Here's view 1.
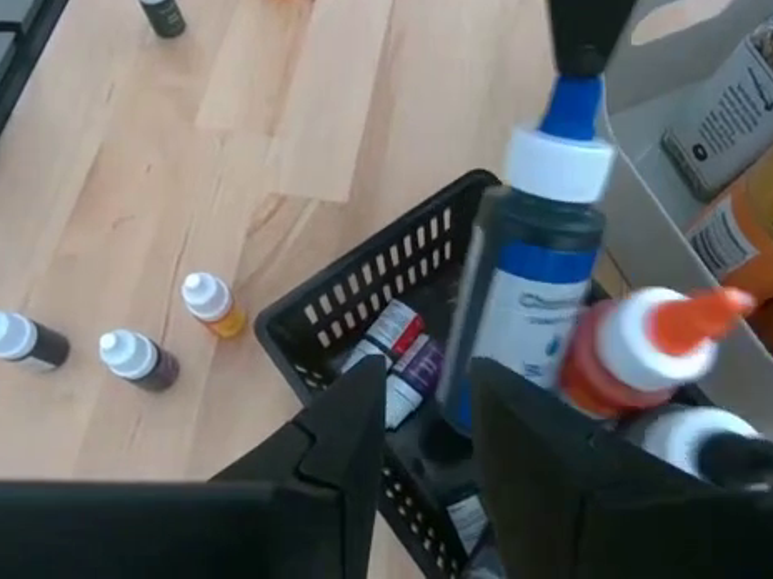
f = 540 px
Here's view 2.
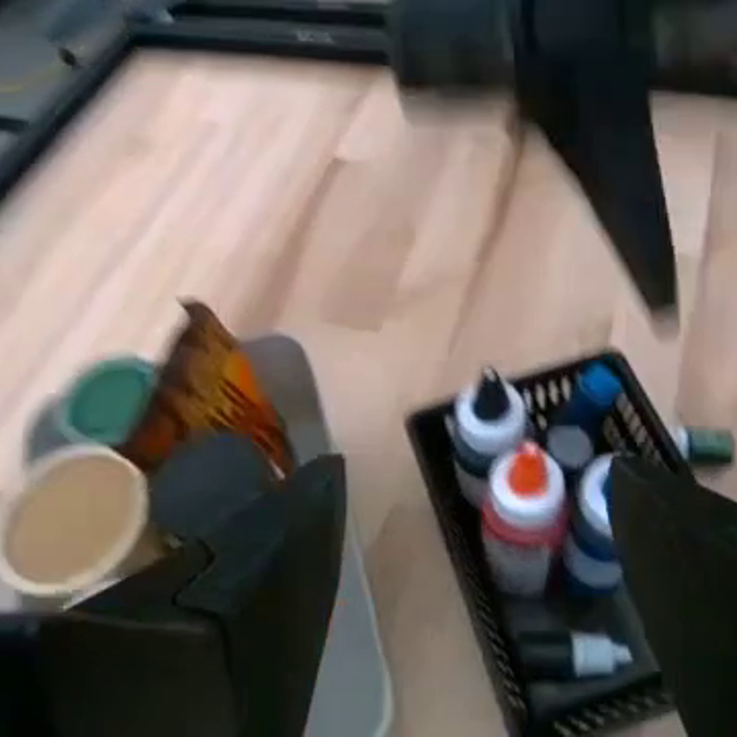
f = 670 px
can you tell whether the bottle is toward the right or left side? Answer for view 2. Right.
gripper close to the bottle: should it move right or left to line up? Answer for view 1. Left.
